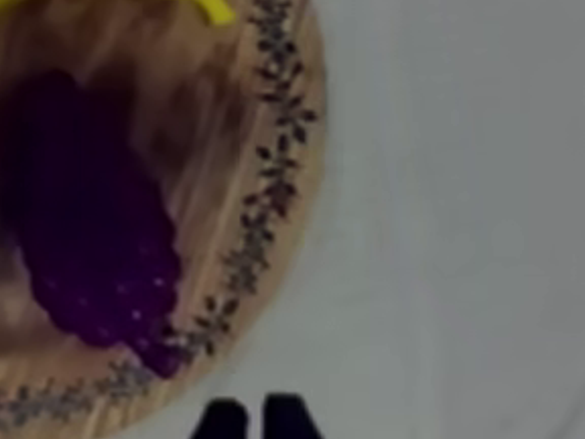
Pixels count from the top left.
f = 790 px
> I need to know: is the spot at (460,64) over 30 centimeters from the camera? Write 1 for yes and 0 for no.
1
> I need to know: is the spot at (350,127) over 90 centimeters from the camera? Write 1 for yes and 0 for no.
0
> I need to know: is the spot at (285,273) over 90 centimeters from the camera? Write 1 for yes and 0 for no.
0
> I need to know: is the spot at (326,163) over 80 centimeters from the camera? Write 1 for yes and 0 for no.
0
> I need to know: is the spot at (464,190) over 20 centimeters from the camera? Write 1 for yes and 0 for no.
1
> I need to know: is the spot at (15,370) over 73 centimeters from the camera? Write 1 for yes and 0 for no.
0
